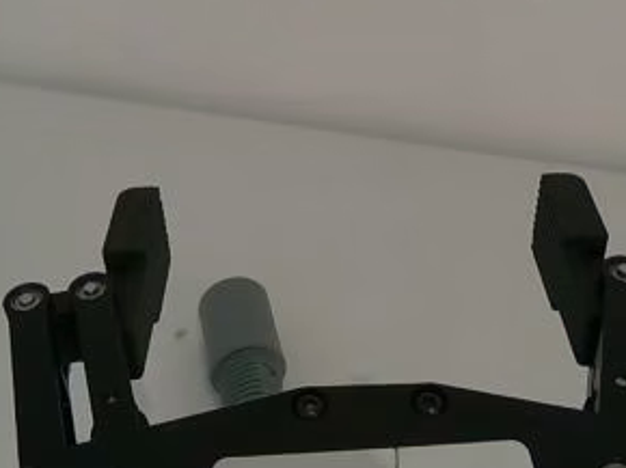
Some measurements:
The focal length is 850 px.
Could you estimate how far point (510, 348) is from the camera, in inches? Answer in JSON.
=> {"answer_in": 14.7}
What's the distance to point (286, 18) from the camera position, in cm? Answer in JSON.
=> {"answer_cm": 43.6}
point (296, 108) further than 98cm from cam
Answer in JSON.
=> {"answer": false}
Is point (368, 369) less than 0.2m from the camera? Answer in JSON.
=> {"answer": false}
